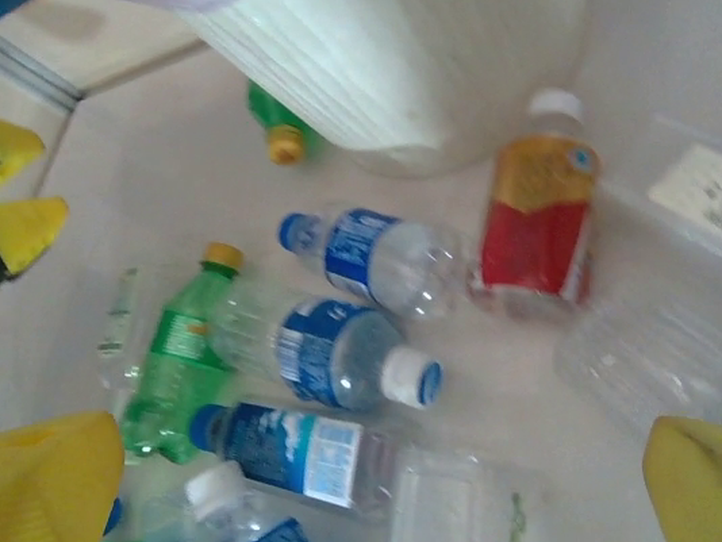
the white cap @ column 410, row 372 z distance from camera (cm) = 28
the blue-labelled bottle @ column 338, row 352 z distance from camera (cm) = 29
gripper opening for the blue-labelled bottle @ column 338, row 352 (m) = 0.06
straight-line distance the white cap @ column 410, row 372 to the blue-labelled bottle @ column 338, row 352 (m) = 0.04
